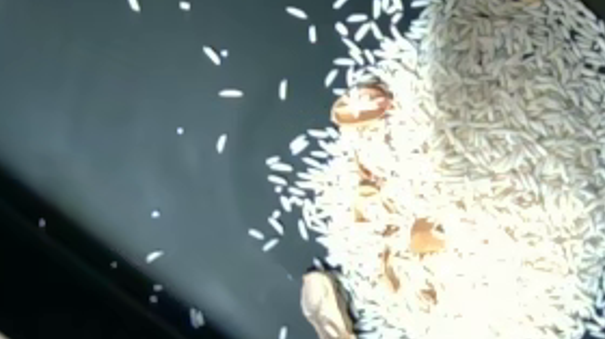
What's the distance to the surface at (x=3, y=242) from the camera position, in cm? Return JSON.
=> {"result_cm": 23.5}
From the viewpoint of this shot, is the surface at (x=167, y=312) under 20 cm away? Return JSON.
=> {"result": false}
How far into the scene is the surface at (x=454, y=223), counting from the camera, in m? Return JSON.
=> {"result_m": 0.219}
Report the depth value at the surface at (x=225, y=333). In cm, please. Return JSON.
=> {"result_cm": 24.0}
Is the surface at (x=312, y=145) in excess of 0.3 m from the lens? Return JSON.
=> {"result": false}
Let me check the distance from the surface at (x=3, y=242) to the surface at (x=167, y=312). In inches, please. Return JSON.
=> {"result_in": 2.1}
